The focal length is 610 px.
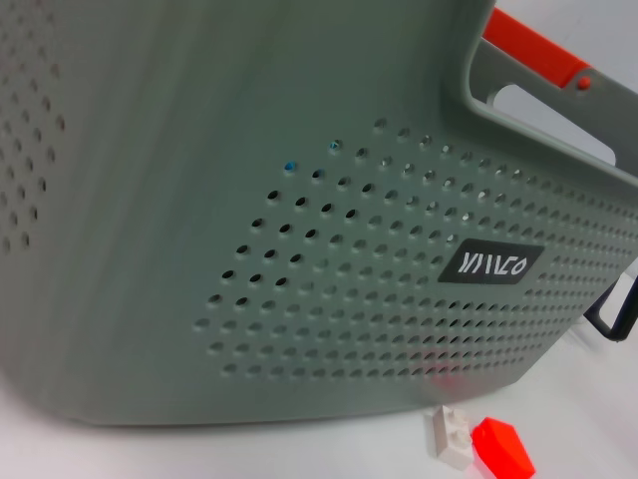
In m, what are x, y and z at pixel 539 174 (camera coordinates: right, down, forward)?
(0.083, -0.025, 0.224)

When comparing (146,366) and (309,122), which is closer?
(309,122)

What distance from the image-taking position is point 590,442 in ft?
1.316

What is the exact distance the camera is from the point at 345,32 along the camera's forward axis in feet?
0.487

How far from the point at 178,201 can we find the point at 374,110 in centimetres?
5.9

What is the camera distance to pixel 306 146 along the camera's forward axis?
167mm

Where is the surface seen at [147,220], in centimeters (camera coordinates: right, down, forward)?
(-4.4, -0.6, 16.3)

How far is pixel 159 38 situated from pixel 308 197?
61mm

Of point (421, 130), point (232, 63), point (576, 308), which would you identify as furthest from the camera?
point (576, 308)

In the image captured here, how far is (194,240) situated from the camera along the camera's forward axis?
0.171 m

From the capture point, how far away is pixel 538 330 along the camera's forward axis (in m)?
0.335

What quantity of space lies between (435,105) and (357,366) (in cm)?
11.9

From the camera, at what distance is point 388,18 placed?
0.151 meters

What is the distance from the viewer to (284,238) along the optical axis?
186 mm

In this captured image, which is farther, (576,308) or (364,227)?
(576,308)

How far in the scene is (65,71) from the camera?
6.54 inches

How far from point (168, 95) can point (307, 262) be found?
0.242 ft

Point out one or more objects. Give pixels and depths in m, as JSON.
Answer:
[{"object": "red block", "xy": [502, 452], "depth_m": 0.315}, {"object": "small white block", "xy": [450, 437], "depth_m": 0.307}]
